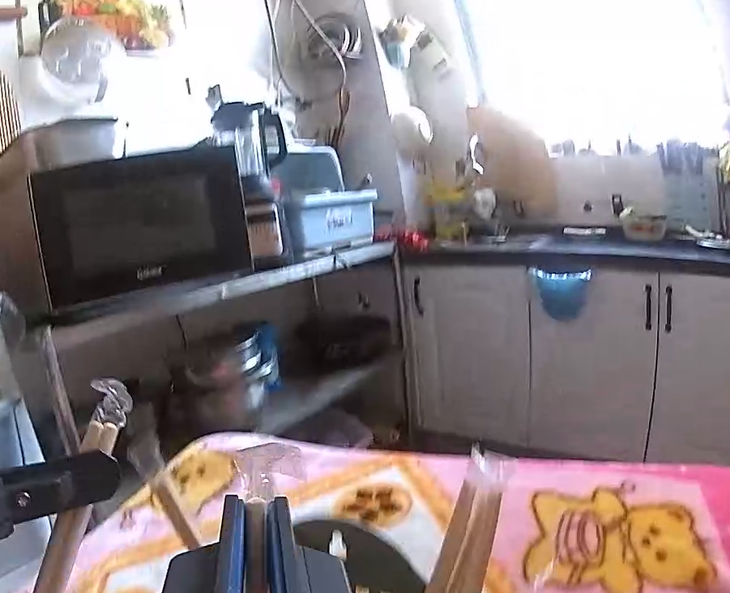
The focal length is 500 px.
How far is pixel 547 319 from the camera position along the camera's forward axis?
4.758 ft

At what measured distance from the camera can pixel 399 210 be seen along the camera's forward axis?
1936 mm

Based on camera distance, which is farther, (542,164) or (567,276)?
(542,164)

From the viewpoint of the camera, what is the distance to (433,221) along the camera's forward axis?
2.112 metres

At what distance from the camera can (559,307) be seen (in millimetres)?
1370

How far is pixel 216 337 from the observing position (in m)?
1.240

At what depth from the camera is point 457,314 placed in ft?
5.296

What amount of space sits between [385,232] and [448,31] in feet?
3.446

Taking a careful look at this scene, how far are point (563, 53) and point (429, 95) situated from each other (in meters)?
0.638

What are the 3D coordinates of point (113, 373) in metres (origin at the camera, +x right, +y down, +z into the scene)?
(-0.653, 0.188, 1.171)

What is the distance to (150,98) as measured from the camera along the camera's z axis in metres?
1.305

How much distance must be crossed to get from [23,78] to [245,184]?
2.173 ft

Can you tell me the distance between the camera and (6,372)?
0.685 metres

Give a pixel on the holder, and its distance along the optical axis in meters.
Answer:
[377,563], 0.248 meters

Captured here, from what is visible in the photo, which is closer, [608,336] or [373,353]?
[608,336]

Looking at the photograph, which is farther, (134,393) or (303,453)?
(134,393)

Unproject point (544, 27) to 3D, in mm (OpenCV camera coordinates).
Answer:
(825, -1177, 1835)

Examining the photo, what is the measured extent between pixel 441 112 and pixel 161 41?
46.33 inches
